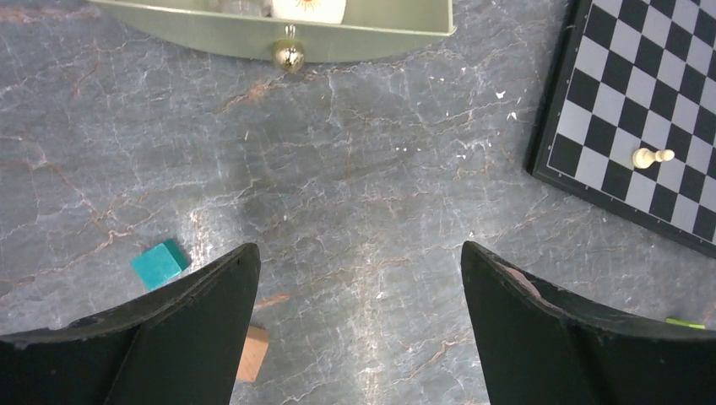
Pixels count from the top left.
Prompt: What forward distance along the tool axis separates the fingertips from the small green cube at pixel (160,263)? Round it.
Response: 5 cm.

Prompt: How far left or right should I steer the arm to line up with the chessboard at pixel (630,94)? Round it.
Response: Right 29 cm.

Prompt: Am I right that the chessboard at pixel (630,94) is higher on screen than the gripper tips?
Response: Yes.

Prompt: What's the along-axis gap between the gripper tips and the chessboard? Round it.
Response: 25 cm.

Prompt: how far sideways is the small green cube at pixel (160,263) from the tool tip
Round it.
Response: Left 14 cm.

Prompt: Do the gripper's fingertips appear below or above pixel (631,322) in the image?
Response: Above.

